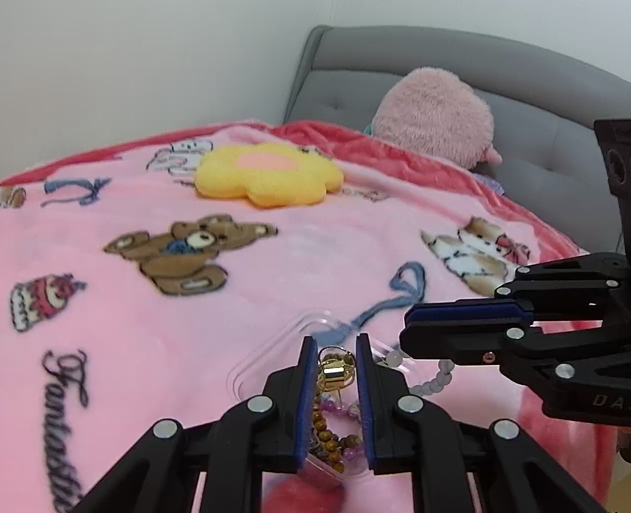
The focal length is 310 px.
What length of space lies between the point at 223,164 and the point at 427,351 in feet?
1.841

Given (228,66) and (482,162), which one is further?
(228,66)

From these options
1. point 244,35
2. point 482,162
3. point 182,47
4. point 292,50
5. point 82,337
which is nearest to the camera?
point 82,337

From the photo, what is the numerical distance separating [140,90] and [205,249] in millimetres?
964

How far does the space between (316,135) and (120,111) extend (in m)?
0.749

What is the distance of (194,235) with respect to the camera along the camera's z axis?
1.352 feet

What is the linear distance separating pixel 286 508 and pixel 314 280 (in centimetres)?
25.4

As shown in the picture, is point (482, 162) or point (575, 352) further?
point (482, 162)

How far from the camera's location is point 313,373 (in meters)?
0.099

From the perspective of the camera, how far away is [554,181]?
69.1 centimetres

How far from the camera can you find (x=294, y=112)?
1398mm

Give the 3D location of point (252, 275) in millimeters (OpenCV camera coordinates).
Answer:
(-74, 22, 356)

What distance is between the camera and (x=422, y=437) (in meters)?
0.061

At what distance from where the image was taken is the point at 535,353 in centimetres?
8.2

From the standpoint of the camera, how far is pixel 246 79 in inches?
47.55

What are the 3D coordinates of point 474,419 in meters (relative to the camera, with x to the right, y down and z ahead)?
(0.138, 0.142, 0.217)

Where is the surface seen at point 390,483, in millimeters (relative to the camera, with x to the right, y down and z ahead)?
(50, 157, 168)

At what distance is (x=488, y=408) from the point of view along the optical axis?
227 millimetres

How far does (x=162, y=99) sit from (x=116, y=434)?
1201 mm

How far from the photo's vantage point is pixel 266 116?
1380 mm

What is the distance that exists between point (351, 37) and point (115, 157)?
113.9 centimetres

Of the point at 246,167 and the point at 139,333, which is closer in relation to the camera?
the point at 139,333

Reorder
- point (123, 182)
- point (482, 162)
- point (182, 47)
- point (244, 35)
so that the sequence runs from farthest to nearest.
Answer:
point (244, 35), point (182, 47), point (482, 162), point (123, 182)
